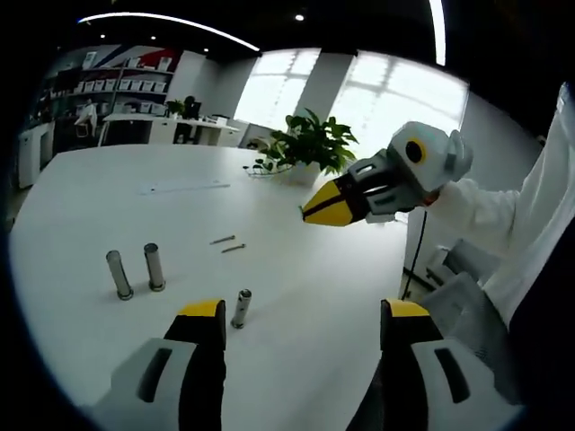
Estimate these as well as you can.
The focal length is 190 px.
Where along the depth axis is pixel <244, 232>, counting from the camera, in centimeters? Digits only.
38.8

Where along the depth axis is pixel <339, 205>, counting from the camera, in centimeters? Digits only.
19.4

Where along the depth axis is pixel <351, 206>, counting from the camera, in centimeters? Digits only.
19.2

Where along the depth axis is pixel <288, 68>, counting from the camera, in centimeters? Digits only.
282.2

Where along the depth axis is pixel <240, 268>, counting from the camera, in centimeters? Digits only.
29.1

